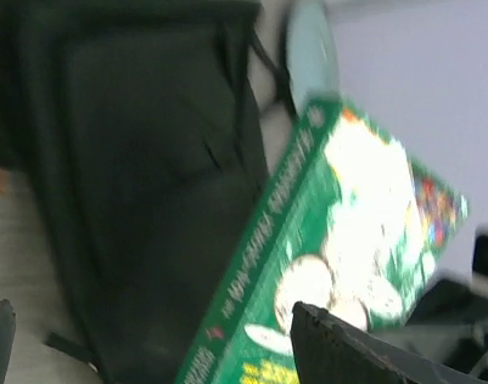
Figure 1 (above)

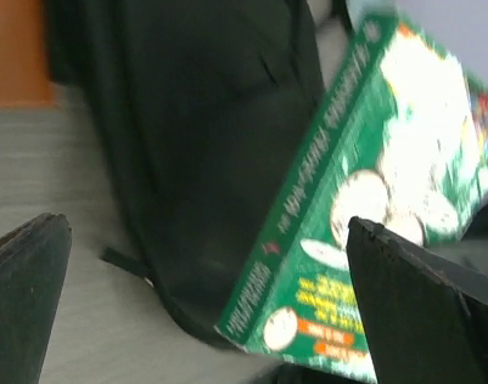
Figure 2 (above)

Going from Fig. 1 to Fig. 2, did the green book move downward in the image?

no

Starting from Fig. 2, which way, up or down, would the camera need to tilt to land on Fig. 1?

up

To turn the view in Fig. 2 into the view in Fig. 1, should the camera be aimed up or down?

up

